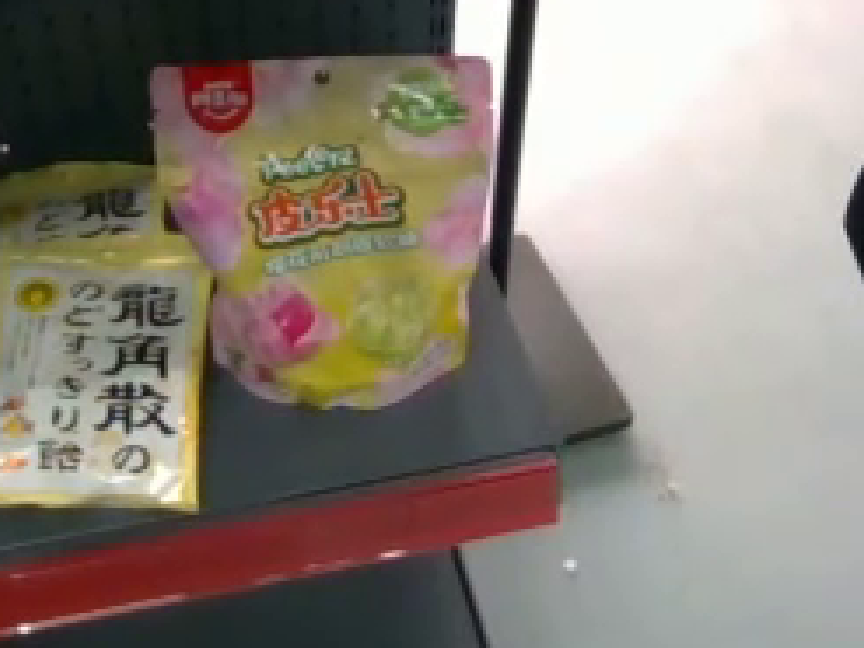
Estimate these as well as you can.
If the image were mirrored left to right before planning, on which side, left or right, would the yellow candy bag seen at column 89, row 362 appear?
Right.

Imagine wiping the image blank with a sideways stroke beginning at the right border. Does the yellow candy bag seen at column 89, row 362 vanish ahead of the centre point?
No.

